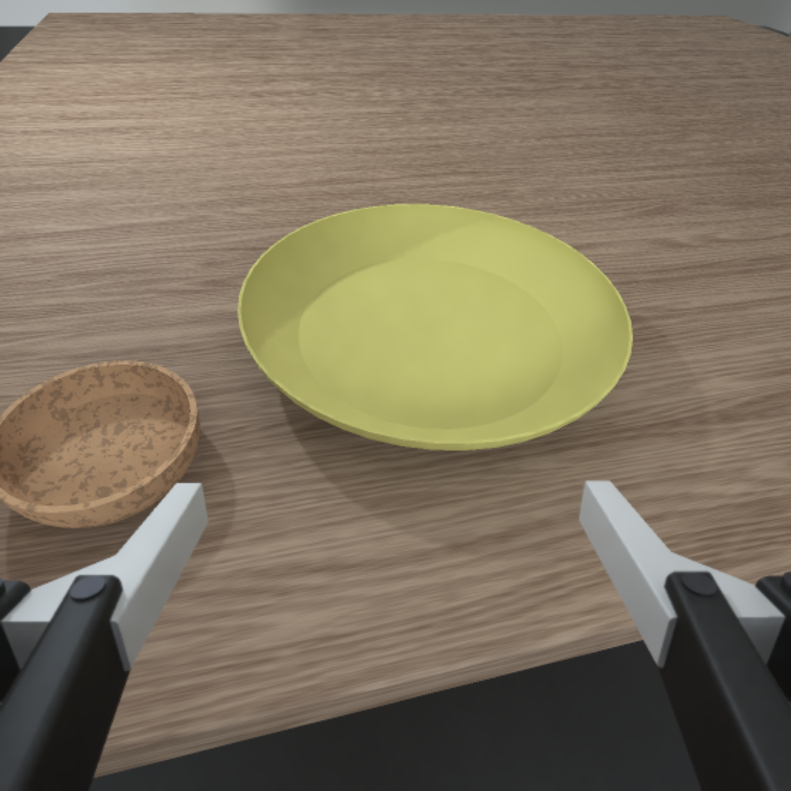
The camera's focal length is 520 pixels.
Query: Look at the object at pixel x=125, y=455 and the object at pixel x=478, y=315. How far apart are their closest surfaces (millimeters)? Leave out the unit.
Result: 35
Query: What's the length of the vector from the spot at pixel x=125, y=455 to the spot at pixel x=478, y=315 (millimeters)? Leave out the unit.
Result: 228
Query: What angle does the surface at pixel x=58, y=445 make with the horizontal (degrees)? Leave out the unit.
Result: 0
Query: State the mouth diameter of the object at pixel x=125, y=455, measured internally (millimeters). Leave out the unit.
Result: 86
